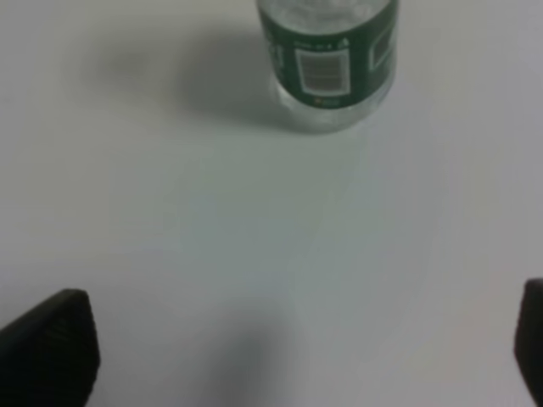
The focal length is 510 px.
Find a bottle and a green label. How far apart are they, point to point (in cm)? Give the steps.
Bottle: at (331, 47), depth ≈ 17.3 cm
Green label: at (333, 71), depth ≈ 18.5 cm
Gap in the image plane ≈ 0.6 cm
Depth gap = 18.5 - 17.3 = 1.2 cm
Straight-line distance = √(gap in the image plane² + depth gap²) = √(0.6² + 1.2²) = 1.3 cm
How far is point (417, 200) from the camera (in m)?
0.198
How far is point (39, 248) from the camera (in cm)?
21.1
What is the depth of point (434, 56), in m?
0.226
